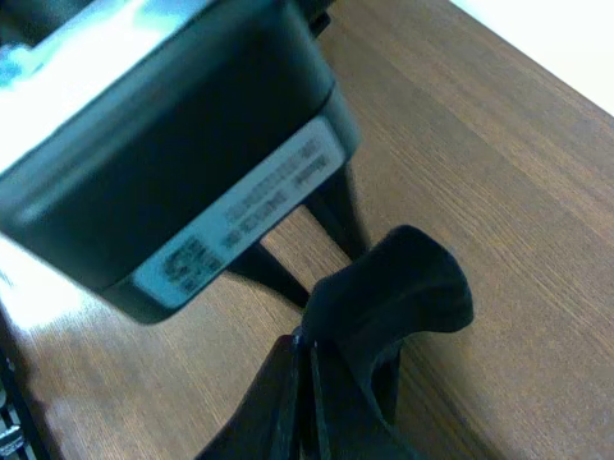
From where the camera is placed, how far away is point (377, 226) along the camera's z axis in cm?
48.2

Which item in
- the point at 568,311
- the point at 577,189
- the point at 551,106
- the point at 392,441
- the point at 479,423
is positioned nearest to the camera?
the point at 392,441

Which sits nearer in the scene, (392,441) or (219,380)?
(392,441)

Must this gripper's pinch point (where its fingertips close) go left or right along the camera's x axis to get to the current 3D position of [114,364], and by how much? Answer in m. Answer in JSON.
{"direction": "left", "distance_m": 0.204}

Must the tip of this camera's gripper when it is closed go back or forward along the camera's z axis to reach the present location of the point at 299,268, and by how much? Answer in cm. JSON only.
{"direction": "forward", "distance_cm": 37.2}

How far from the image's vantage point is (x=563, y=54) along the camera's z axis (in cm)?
52.5

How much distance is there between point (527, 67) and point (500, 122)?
4.04 inches

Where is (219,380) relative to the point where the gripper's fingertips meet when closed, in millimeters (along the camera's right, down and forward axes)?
(-89, 120, 331)

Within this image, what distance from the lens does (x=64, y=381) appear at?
435 millimetres

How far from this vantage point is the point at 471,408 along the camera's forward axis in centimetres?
40.0

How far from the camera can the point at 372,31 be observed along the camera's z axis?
1.980ft

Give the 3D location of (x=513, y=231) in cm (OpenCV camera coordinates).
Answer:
(23.3, 0.2, 46.8)

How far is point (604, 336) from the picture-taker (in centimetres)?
41.8

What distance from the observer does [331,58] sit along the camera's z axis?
0.589 meters

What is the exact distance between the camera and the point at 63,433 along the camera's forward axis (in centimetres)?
41.6

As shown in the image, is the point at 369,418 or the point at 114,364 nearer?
the point at 369,418

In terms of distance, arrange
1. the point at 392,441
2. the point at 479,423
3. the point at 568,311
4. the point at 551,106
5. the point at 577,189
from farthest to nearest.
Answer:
the point at 551,106
the point at 577,189
the point at 568,311
the point at 479,423
the point at 392,441

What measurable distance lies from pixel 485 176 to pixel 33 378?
556 mm

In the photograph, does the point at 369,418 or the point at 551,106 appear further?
the point at 551,106

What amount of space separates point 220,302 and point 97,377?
0.488 ft

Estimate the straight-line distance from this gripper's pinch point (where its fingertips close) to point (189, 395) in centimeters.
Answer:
37.3

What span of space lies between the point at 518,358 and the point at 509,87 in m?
0.348

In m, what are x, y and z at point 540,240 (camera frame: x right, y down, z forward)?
(0.260, 0.012, 0.461)

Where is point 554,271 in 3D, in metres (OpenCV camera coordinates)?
(0.267, 0.045, 0.447)

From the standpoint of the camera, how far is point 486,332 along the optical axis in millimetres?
427

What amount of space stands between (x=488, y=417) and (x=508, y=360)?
59 mm

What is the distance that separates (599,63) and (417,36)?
23.0 centimetres
